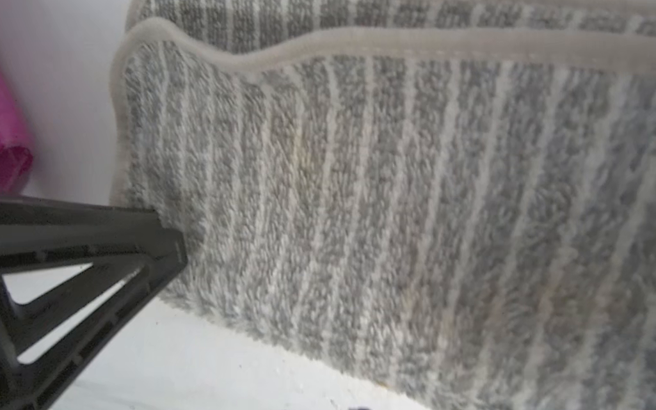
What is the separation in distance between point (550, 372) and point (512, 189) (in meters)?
0.051

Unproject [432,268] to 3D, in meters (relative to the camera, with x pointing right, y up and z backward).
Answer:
(0.032, -0.018, -0.133)

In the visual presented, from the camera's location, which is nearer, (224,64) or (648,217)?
(648,217)

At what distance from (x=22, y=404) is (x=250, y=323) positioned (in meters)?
0.074

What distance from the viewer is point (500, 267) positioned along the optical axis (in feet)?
0.411

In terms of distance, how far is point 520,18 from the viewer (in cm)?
11.6

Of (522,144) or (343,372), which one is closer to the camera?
(522,144)

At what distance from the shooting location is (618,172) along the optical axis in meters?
0.108

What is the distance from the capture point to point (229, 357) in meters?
0.182

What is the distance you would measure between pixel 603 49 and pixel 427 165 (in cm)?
5.1

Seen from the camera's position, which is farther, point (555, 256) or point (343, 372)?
point (343, 372)

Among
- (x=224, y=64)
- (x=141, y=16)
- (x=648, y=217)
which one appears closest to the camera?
(x=648, y=217)

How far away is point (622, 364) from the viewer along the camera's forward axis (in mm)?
118

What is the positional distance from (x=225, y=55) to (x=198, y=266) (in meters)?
0.077

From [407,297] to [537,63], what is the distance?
7.4 cm

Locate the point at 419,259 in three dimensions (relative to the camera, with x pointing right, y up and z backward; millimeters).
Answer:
(28, -15, -134)

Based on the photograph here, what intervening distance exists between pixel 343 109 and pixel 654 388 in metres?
0.111

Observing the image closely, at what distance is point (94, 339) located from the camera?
148 mm

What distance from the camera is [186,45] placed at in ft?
0.495

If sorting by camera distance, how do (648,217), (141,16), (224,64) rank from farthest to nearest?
1. (141,16)
2. (224,64)
3. (648,217)

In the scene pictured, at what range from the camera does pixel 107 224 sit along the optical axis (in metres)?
0.144

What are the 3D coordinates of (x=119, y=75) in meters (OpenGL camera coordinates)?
(-0.085, 0.050, -0.174)

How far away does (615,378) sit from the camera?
11.9 cm
